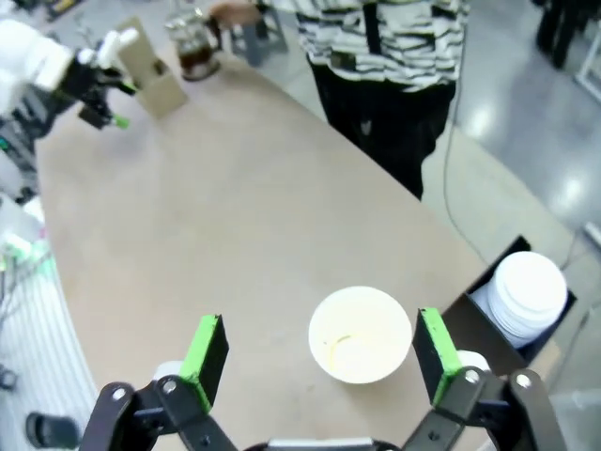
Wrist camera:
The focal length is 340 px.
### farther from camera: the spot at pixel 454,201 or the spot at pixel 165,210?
spot at pixel 454,201

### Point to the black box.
488,324

